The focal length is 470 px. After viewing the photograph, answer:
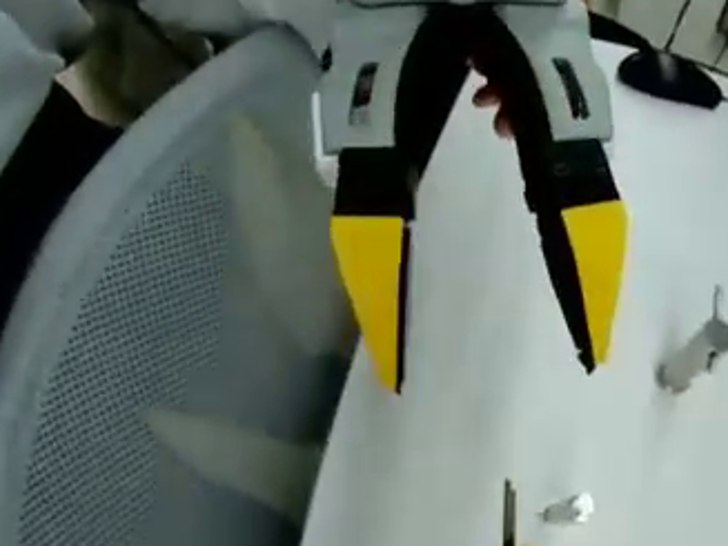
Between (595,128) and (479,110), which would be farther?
(479,110)

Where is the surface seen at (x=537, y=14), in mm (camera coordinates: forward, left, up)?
(137, -52, 91)

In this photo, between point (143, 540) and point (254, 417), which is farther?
point (254, 417)

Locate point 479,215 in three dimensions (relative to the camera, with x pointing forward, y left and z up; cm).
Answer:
(32.2, -7.9, 4.1)

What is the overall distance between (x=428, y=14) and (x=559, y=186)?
0.250ft

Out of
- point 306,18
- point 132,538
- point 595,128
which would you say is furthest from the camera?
point 306,18

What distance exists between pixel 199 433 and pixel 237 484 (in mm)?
44

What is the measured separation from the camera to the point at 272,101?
0.865 feet

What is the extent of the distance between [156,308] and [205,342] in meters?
0.038

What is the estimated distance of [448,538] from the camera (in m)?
0.217

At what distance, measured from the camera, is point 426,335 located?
28.1cm

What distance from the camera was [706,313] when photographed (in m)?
0.251

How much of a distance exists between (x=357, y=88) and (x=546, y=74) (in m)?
0.059

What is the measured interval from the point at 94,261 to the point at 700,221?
39.1cm

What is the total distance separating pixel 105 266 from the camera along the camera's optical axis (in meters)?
0.208

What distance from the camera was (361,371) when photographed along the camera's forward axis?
0.908 feet

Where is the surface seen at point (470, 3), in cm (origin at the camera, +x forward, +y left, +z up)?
(14.2, -3.0, 9.5)

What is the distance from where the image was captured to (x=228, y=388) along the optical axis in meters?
0.271

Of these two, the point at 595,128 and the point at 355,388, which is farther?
the point at 355,388

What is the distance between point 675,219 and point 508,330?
6.40 inches

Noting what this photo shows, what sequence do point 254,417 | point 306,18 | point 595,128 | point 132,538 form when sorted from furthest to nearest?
point 254,417
point 306,18
point 132,538
point 595,128

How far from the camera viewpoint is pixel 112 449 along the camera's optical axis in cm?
20.7

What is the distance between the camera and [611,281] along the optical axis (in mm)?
119
